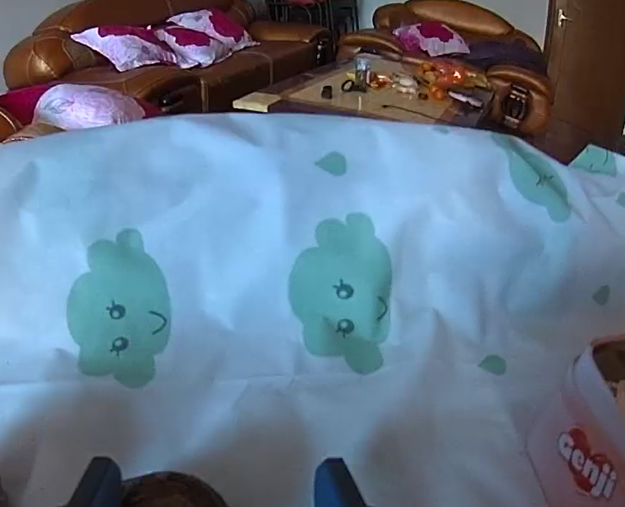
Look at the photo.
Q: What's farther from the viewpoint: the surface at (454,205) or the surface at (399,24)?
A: surface at (399,24)
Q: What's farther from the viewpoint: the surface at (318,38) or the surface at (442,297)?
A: surface at (318,38)
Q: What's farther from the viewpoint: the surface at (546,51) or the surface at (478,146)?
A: surface at (546,51)
